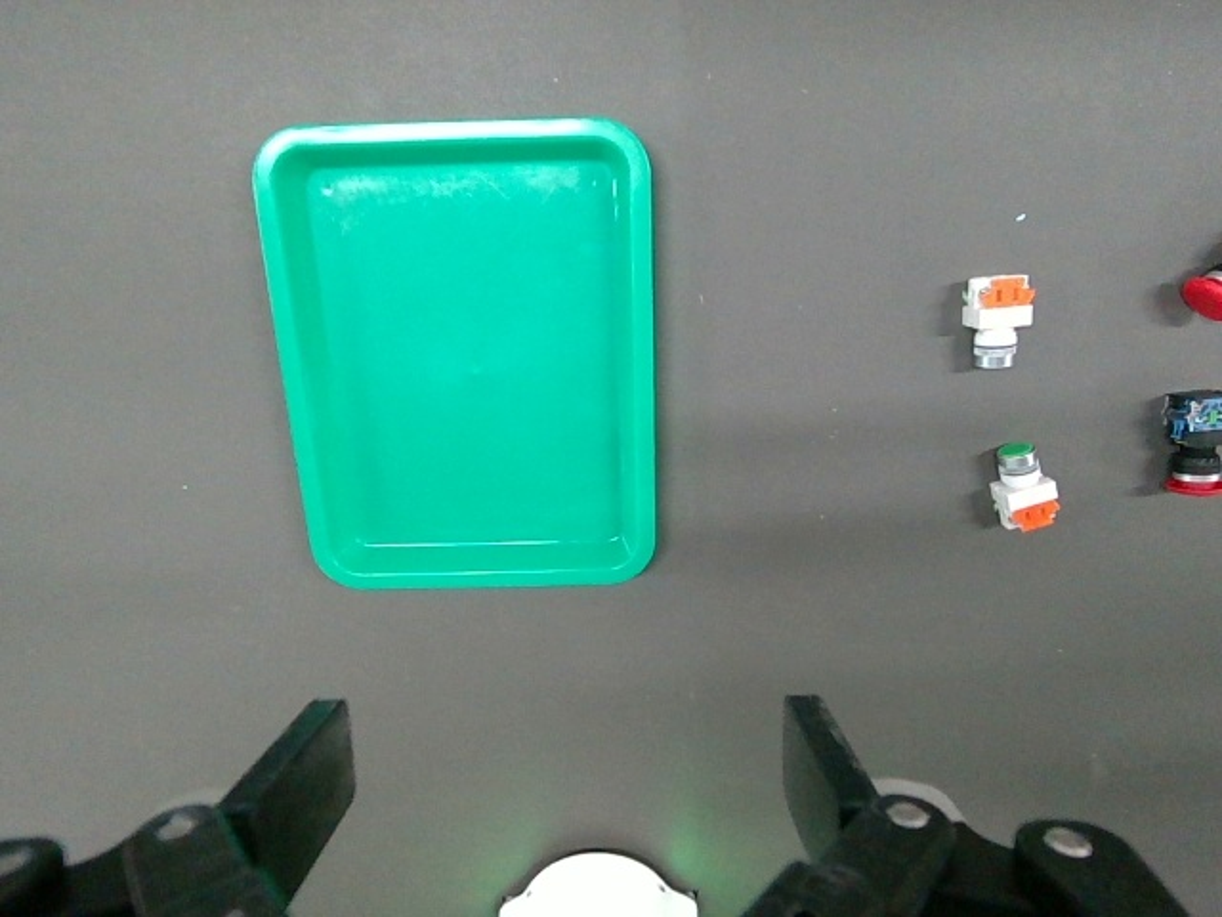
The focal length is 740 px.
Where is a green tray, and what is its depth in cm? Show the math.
Location: (457, 354)
Endpoints: (450, 122), (466, 586)
Size in pixels = √((466 − 450)² + (586 − 122)²) = 464 px
True size ≈ 33.3 cm
Depth = focal length × true size ÷ size in pixels = 740 × 33.3 ÷ 464 = 53.1 cm
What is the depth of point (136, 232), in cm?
52.2
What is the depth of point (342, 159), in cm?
49.8
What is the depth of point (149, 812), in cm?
67.7
